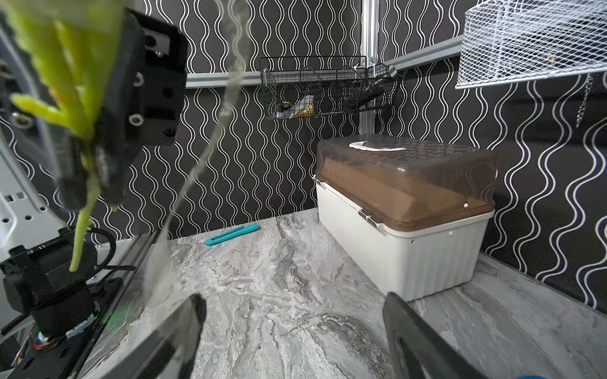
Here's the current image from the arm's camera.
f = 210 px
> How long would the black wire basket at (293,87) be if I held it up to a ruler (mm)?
402
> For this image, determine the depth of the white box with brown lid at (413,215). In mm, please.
290
